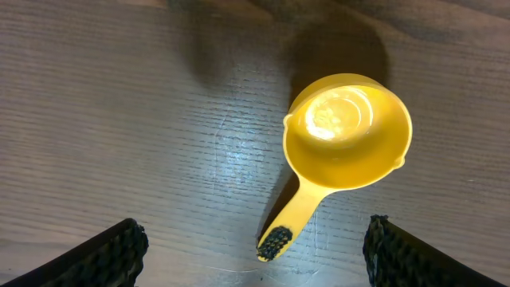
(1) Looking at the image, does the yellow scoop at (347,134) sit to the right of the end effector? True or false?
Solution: true
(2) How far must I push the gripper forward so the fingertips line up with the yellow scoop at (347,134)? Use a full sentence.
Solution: The remaining forward travel before the fingers are even with the yellow scoop at (347,134) is 3.1 inches.
